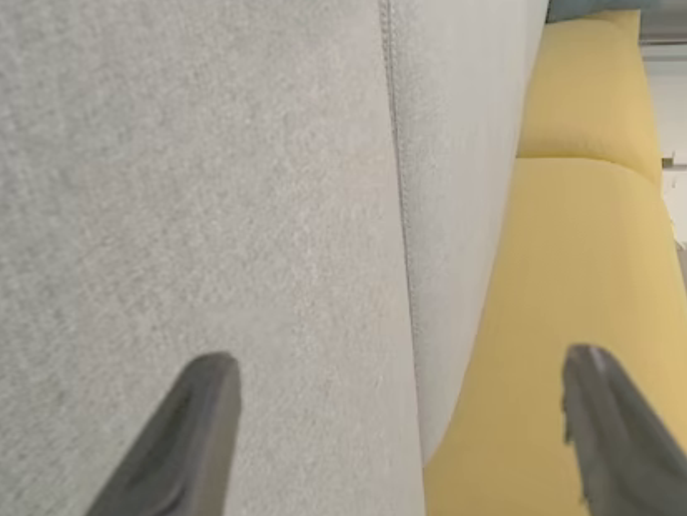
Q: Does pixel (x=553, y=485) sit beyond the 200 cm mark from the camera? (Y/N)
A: N
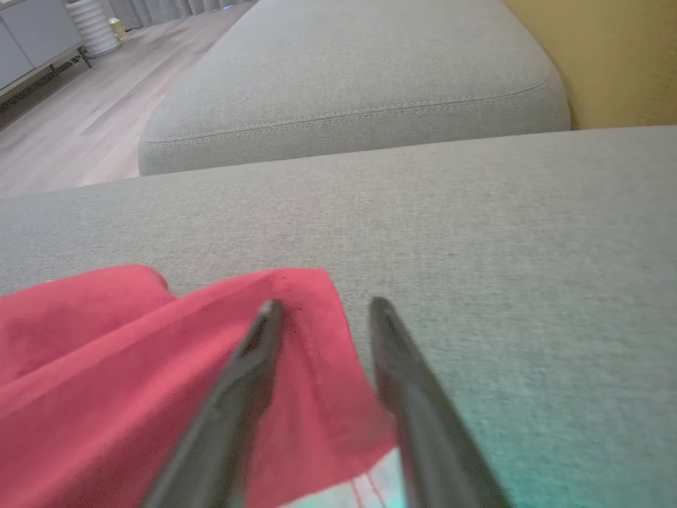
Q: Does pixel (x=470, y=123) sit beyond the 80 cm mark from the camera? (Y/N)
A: N
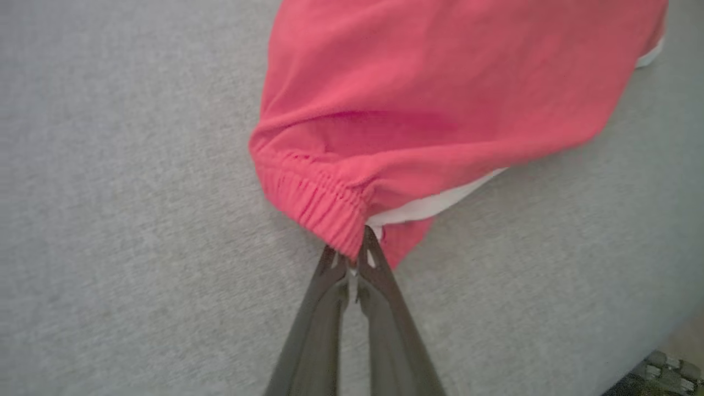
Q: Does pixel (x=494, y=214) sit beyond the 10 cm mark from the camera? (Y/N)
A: Y
